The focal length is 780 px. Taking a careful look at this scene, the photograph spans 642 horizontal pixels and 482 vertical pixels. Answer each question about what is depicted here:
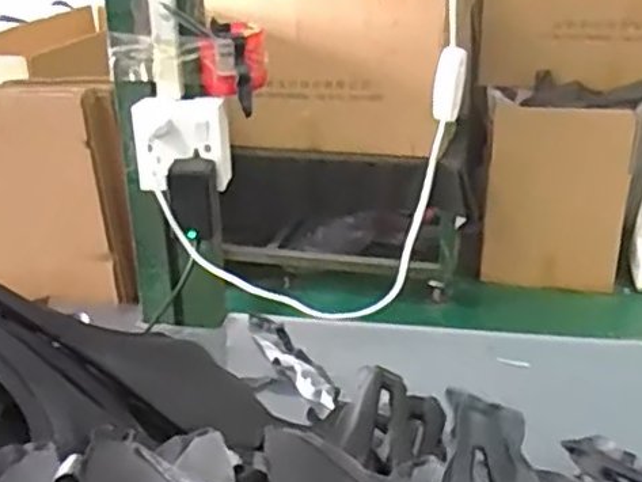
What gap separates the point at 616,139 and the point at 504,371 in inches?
83.00

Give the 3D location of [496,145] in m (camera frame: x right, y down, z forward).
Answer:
(0.606, -0.335, 2.831)

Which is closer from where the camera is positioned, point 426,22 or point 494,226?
point 426,22

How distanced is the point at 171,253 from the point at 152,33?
0.25 m

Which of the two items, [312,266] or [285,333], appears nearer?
[285,333]

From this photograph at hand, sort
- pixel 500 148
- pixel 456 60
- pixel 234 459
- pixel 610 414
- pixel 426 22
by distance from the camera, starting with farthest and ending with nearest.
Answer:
1. pixel 500 148
2. pixel 426 22
3. pixel 610 414
4. pixel 456 60
5. pixel 234 459

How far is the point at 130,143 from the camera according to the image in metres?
0.79

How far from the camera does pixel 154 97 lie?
785 mm

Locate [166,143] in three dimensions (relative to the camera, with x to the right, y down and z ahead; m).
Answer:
(-0.155, -0.098, 0.769)

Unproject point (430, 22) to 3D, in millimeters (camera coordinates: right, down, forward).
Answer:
(345, -697, 2536)

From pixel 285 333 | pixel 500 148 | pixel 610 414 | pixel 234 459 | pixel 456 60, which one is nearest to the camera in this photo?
pixel 234 459

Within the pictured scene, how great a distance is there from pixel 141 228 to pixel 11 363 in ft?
1.26

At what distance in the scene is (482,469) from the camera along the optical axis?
423 mm

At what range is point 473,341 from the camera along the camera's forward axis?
0.89m

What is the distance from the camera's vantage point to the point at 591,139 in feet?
8.97

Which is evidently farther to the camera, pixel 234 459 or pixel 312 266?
pixel 312 266

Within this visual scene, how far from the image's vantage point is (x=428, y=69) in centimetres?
259.8

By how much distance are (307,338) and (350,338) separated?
0.05 meters

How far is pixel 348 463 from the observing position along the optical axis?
1.505ft

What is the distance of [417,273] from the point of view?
2.66 metres

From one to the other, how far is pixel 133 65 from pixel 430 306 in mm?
2123

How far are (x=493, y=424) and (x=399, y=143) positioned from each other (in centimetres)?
220.0

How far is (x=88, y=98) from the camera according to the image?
33.94 inches
